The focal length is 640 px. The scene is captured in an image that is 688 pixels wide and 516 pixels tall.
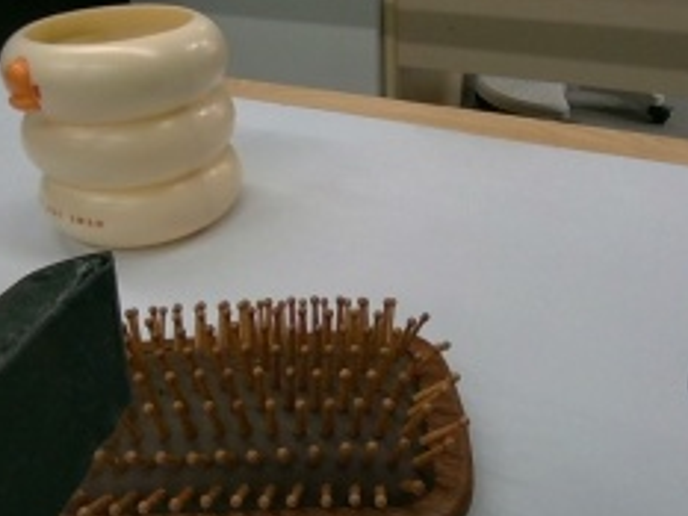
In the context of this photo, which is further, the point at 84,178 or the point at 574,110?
the point at 574,110

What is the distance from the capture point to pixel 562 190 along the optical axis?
0.35m

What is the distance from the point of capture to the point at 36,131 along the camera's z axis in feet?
0.94

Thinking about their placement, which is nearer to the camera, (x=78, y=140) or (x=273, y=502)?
(x=273, y=502)

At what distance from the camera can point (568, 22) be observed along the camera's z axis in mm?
1320

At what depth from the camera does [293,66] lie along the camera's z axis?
5.305 ft

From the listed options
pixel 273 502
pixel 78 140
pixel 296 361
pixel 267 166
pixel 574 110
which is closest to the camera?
pixel 273 502

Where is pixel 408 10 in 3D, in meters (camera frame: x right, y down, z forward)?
(0.150, -0.572, 1.457)

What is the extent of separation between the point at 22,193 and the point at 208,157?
13.8 cm

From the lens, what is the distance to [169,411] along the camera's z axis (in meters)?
0.20

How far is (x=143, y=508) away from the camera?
0.17 meters

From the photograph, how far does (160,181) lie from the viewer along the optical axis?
29.8 centimetres

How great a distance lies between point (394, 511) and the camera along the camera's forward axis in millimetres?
172

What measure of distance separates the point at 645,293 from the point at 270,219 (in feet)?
0.60

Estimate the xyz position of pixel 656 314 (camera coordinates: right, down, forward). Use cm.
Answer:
(12.6, 2.3, 25.7)

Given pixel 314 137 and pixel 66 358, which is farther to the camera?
pixel 314 137

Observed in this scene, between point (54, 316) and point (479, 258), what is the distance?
0.24m

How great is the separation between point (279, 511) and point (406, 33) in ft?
4.77

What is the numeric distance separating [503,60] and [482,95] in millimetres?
574

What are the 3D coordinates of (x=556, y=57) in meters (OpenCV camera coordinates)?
(0.462, -0.437, 1.373)

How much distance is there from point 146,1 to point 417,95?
776 millimetres

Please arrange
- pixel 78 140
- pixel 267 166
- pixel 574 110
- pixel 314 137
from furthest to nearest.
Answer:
1. pixel 574 110
2. pixel 314 137
3. pixel 267 166
4. pixel 78 140

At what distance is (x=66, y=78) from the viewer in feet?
0.85
